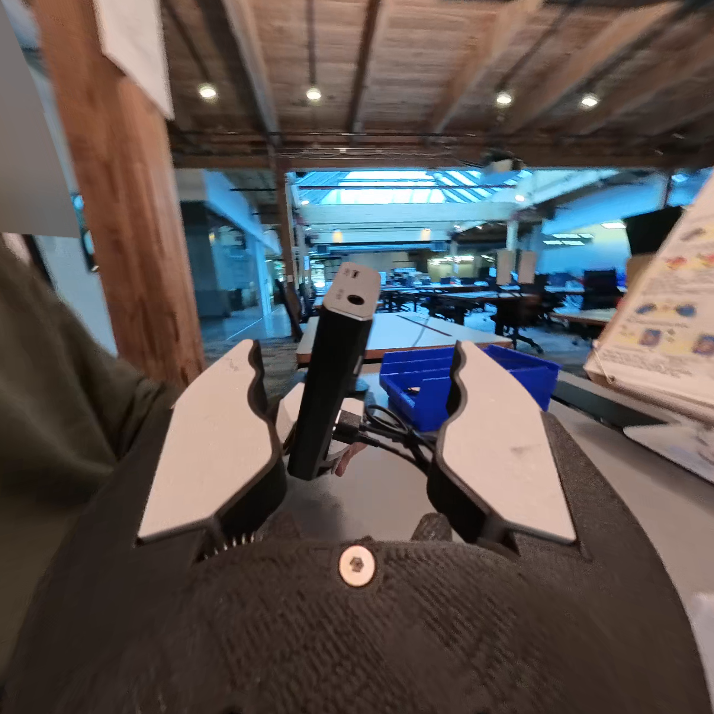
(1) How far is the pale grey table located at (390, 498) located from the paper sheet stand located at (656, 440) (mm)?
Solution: 450
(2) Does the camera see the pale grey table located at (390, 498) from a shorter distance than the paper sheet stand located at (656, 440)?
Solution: Yes
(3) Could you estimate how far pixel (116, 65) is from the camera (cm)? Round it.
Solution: 70
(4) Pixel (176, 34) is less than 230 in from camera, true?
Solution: Yes
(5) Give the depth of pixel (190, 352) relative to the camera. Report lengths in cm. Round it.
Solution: 94
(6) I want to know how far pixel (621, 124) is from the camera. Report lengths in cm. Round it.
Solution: 499
